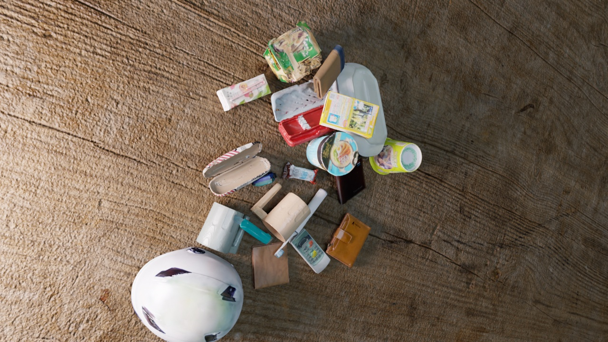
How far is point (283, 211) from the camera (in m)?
1.088
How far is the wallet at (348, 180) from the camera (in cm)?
122.2
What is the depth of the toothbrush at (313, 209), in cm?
117.4
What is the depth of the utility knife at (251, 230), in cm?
108.5
